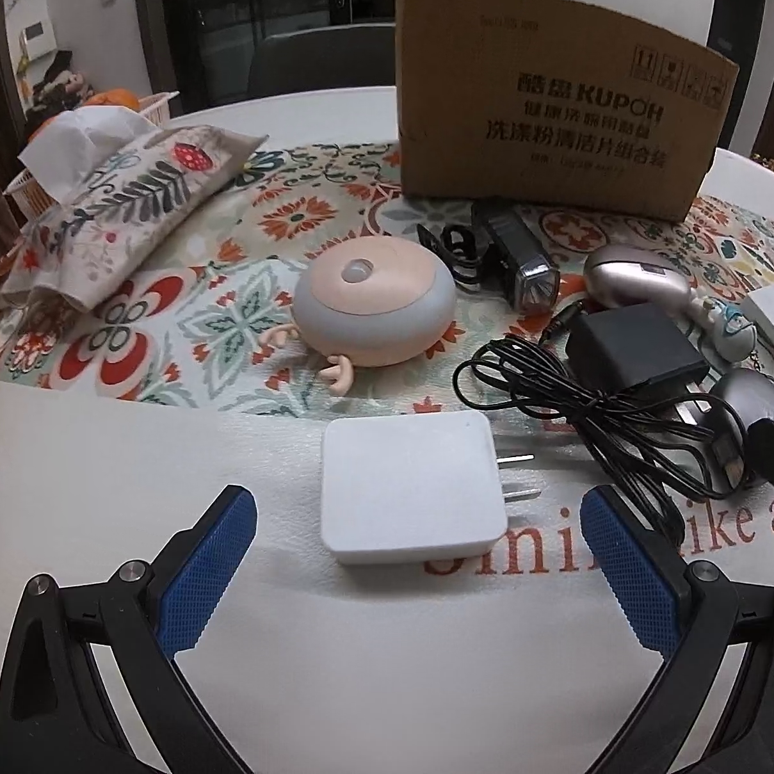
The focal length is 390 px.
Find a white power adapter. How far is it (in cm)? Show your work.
Position in the image: (410, 486)
Edges: (322, 493), (501, 482)
Span in pixels = √((501 − 322)² + (493 − 482)²) = 179 px
Actual span ≈ 5.3 cm
Depth = focal length × actual span ÷ span in pixels = 390 × 5.3 ÷ 179 = 11.5 cm
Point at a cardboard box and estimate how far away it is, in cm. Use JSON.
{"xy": [531, 96], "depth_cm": 17.9}
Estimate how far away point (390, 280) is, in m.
0.151
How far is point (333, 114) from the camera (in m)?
0.397
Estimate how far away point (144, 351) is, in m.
0.171
